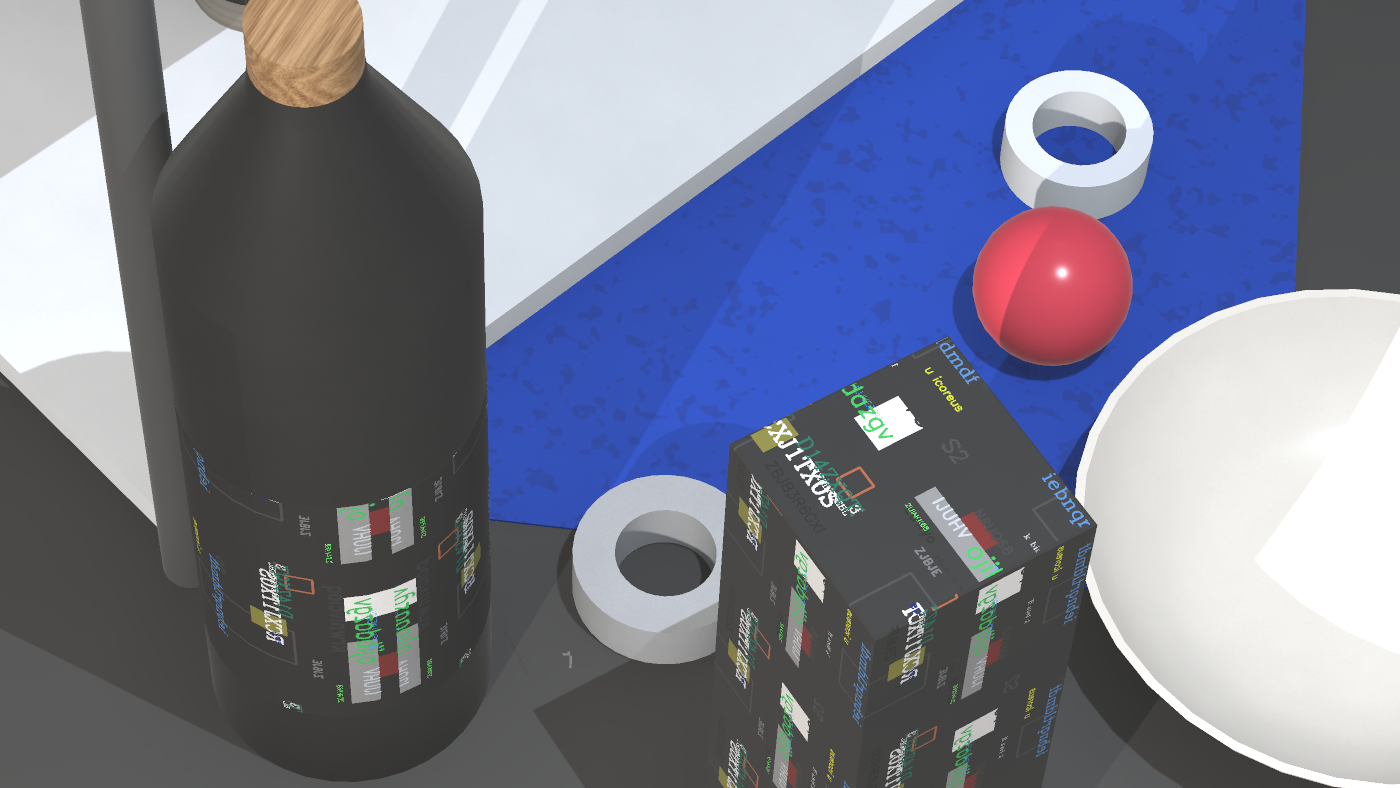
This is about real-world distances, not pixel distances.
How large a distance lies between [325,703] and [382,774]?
48 mm

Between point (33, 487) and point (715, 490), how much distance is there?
0.220 meters

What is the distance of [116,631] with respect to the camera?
49.30 inches

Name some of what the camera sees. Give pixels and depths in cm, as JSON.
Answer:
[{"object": "bottle", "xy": [331, 401], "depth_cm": 105.5}, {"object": "ball", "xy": [1052, 285], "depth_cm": 128.1}]

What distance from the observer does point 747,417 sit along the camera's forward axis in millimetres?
1305

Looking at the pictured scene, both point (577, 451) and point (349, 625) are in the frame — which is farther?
point (577, 451)

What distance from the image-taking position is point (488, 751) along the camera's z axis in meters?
1.232

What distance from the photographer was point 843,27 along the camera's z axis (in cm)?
138.4

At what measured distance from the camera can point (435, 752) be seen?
1229 millimetres

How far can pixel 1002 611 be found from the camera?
104.6 cm

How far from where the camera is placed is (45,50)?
136.7 cm

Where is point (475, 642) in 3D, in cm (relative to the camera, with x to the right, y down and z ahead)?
(-6.8, 7.5, 120.5)

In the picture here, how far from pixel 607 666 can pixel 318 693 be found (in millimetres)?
109

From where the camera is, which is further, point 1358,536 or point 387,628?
point 1358,536

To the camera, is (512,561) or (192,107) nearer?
(512,561)

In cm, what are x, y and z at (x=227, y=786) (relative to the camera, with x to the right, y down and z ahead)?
(-14.5, 12.0, 122.2)

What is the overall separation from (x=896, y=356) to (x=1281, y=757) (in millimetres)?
199

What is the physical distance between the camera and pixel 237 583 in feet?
3.763
